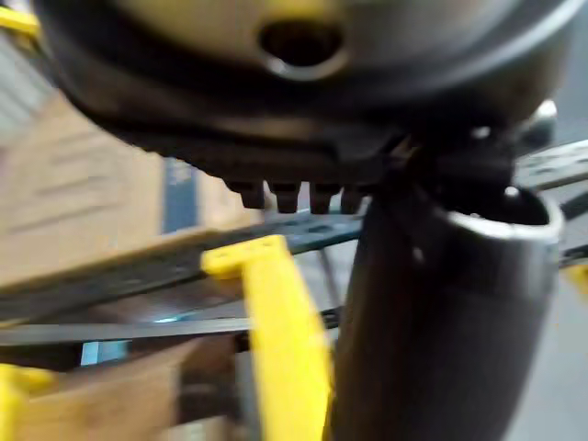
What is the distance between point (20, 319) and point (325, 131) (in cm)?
52.7

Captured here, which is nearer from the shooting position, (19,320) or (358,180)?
(358,180)

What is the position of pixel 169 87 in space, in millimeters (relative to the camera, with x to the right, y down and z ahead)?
(-21, -23, 42)

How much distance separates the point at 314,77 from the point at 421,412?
0.212 feet

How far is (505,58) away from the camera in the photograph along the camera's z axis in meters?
0.04

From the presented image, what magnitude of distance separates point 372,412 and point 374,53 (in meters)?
0.07

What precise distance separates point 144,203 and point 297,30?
1.900ft

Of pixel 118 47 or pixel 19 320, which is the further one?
pixel 19 320

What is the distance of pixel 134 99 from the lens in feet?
0.14

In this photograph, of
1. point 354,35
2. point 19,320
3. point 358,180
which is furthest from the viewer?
point 19,320

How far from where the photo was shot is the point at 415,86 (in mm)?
42

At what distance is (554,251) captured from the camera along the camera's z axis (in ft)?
0.13

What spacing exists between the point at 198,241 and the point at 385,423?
1.092 feet

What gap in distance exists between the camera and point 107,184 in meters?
0.57

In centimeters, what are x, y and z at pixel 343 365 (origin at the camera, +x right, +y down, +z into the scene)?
(1.0, 3.5, 7.4)

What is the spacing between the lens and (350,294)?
69 millimetres

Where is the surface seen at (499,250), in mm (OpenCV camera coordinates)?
(28, 2, 40)

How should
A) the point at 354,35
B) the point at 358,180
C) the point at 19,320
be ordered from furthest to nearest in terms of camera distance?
the point at 19,320 → the point at 358,180 → the point at 354,35

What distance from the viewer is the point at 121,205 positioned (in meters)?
0.54

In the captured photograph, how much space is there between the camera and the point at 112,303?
0.36 metres

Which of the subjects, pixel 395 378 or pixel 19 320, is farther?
pixel 19 320

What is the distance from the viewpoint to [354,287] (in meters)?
0.07

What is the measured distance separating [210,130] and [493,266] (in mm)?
50
